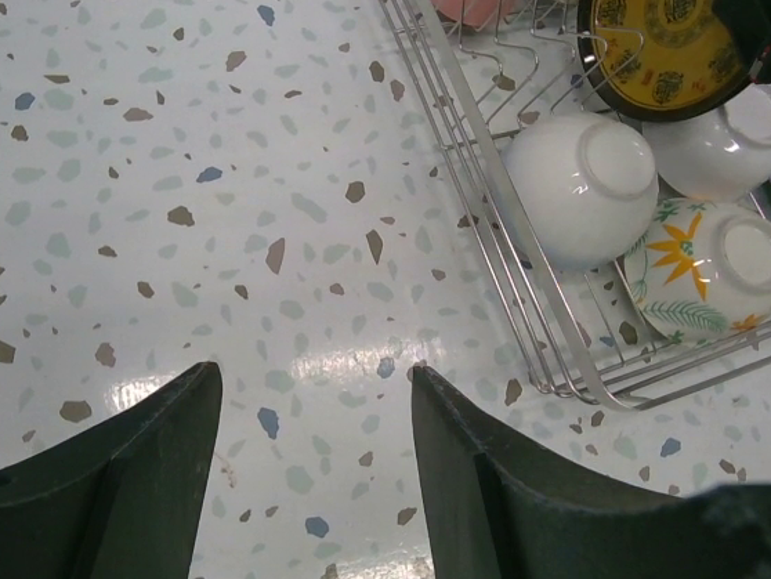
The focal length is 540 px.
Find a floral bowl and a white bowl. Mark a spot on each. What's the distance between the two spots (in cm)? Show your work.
Floral bowl: pixel (702, 268), depth ≈ 36.3 cm
White bowl: pixel (579, 167), depth ≈ 34.5 cm
Offset in the image plane ≈ 11.3 cm
Depth offset = 36.3 − 34.5 = 1.8 cm
Total distance = √(offset in the image plane² + depth offset²) = √(11.3² + 1.8²) = 11.4 cm
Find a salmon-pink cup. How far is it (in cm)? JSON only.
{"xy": [481, 6], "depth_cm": 42.2}
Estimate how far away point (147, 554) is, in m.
0.091
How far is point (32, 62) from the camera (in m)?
0.402
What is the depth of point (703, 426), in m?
0.409
